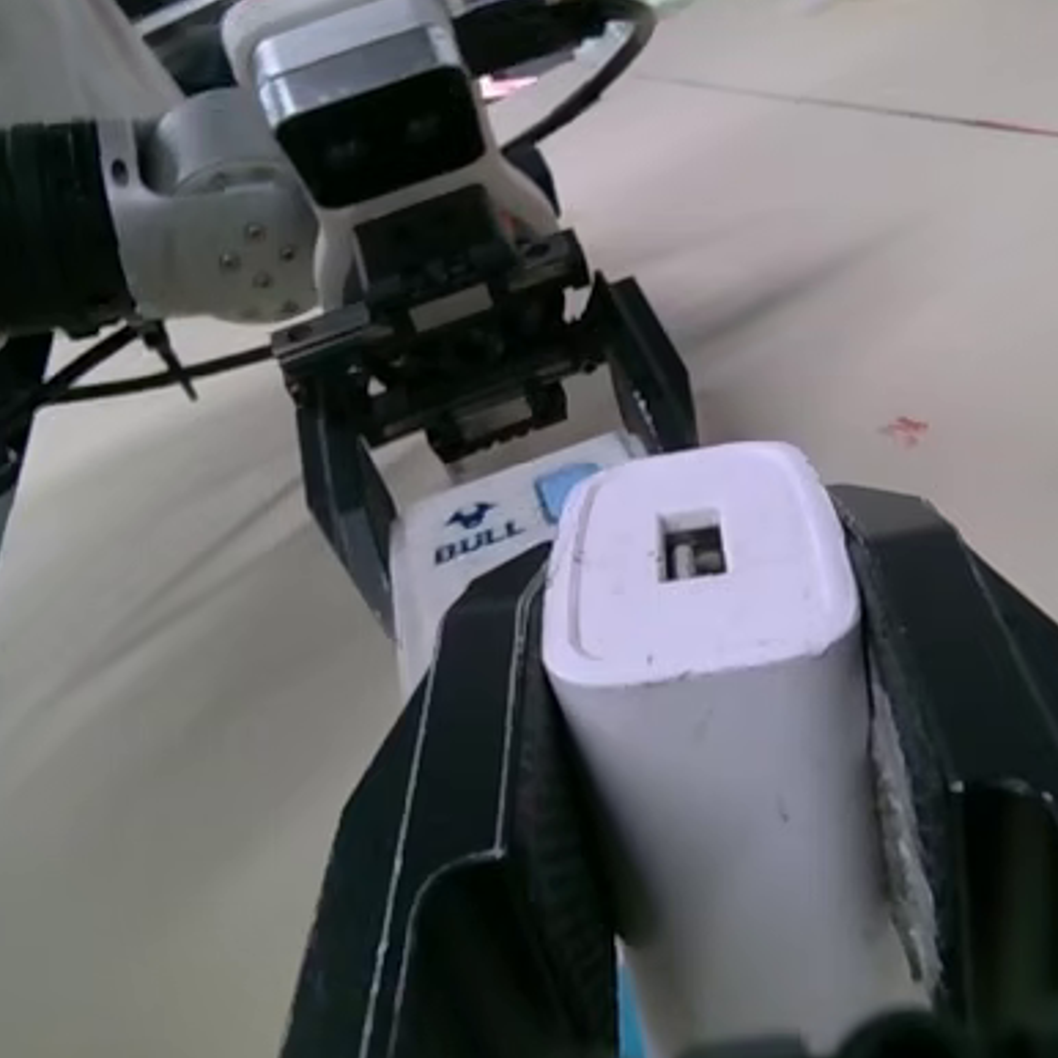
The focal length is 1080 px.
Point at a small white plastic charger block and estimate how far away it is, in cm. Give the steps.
Location: (700, 656)
Endpoints: (594, 775), (868, 734)
Size in pixels = √((868 − 594)² + (775 − 734)²) = 277 px
Real size ≈ 1.9 cm
Distance from the camera = focal length × real size / size in pixels = 1080 × 1.9 / 277 = 7.4 cm
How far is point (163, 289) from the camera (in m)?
0.308
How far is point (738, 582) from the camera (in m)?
0.077
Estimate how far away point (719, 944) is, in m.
0.078
